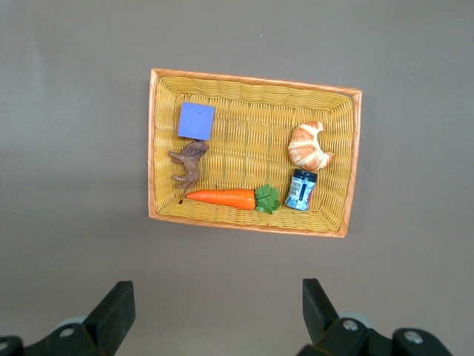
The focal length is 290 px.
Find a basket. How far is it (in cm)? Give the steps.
Location: (259, 111)
Edge pixels: (149, 144), (356, 164)
Span in the image = sqrt((356 - 149)^2 + (164 - 144)^2) = 208 px
True span ≈ 39.2 cm
Distance = focal length * true span / span in the image = 290 * 39.2 / 208 = 54.7 cm
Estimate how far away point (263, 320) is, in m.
0.650
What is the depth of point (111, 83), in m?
0.583
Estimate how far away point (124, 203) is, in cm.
61.6
